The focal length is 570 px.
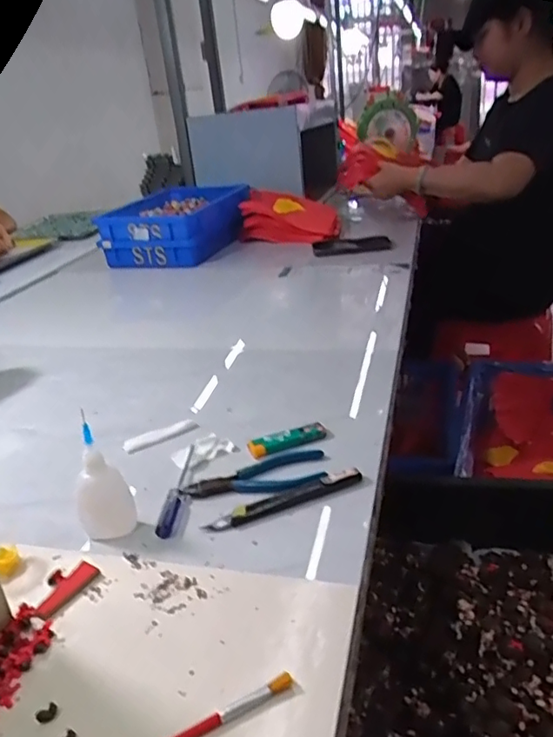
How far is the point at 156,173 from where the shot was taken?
2.037 metres

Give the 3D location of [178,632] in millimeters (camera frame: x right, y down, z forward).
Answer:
(-66, 177, 379)

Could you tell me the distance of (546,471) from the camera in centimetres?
108.2

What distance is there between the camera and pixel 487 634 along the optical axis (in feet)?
2.052

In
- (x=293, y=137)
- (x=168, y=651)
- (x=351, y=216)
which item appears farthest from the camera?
(x=351, y=216)

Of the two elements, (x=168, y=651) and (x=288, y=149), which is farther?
(x=288, y=149)

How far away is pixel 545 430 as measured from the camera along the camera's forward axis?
140.1 cm

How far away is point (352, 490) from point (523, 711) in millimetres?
302

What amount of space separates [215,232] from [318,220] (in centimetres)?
23.8

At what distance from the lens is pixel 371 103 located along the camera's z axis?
2.189 m

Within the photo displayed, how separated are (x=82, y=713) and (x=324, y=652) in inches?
5.83

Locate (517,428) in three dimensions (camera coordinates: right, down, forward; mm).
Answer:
(594, 149, 1392)

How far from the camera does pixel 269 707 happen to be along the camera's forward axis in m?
0.323

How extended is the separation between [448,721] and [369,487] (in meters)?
0.275

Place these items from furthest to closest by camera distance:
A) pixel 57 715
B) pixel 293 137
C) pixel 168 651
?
pixel 293 137, pixel 168 651, pixel 57 715

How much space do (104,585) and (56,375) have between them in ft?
1.385

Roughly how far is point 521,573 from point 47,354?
2.357 feet

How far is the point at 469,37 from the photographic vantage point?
1.377m

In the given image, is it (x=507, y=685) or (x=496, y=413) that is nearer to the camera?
(x=507, y=685)

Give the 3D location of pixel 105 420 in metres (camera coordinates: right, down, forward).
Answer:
(-0.196, 0.059, 0.650)

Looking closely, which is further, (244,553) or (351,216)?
(351,216)

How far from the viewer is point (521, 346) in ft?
4.833

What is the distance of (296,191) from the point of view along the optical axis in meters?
1.433
